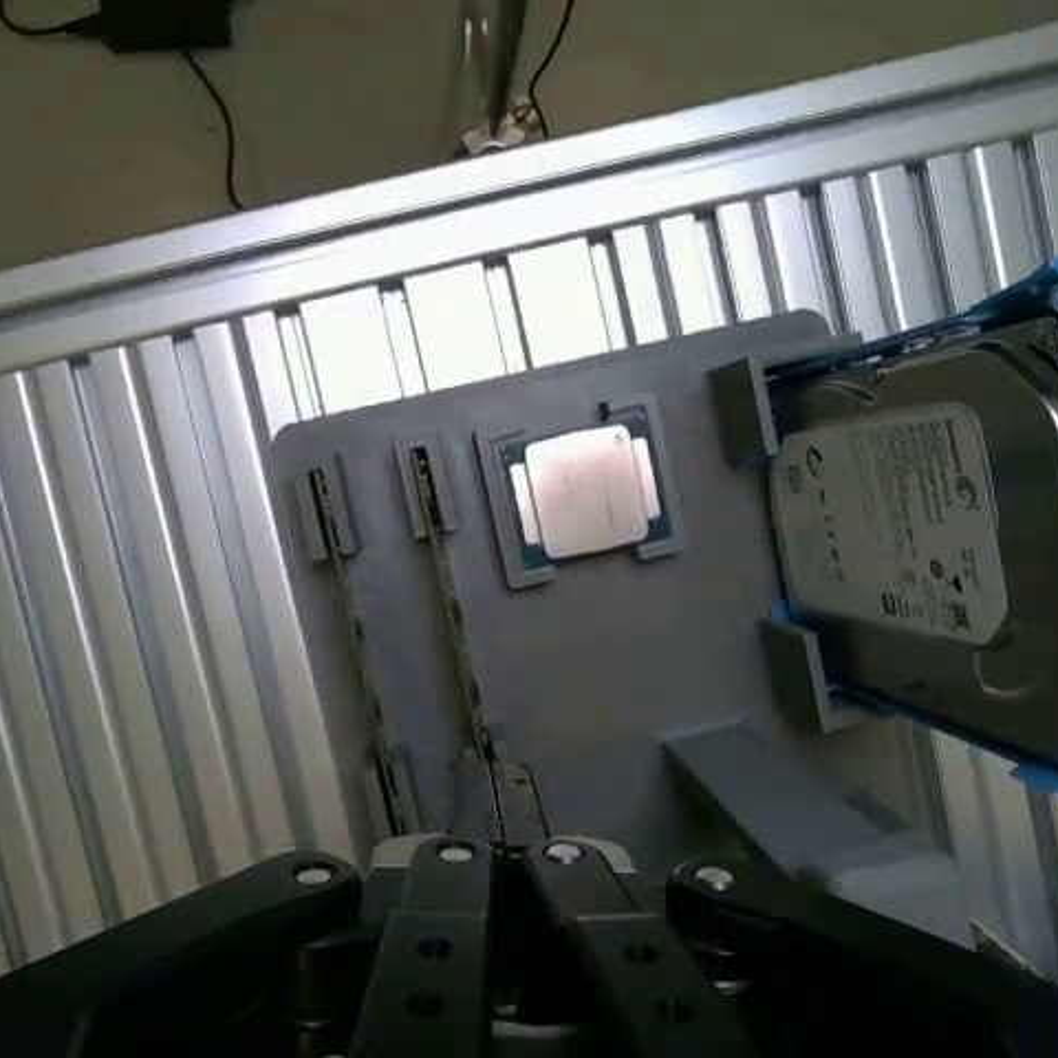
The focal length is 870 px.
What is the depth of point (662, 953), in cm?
8.3
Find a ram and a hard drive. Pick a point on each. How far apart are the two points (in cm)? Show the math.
Ram: pixel (459, 618), depth ≈ 31.7 cm
Hard drive: pixel (948, 549), depth ≈ 21.4 cm
Gap across the image ≈ 11.9 cm
Depth gap = 31.7 - 21.4 = 10.3 cm
Straight-line distance = sqrt(gap across the image^2 + depth gap^2) = sqrt(11.9^2 + 10.3^2) = 15.7 cm
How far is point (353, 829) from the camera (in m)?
0.331
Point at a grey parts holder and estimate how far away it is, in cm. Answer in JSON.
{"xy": [596, 706], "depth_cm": 32.0}
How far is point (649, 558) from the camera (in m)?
0.316
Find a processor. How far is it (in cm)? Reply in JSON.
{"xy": [585, 488], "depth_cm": 30.3}
